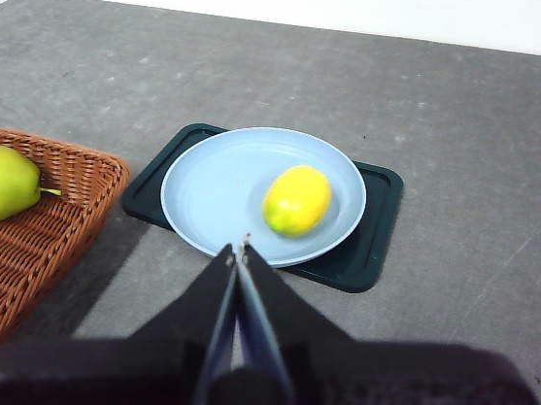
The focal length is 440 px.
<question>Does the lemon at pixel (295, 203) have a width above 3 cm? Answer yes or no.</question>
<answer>yes</answer>
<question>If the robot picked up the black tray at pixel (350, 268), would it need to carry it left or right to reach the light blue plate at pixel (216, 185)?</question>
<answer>left</answer>
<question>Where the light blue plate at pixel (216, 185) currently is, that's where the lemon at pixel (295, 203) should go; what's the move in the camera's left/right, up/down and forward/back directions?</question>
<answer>left: 7.3 cm; up: 1.2 cm; forward: 8.7 cm</answer>
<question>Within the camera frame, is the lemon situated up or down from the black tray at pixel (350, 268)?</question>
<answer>up</answer>
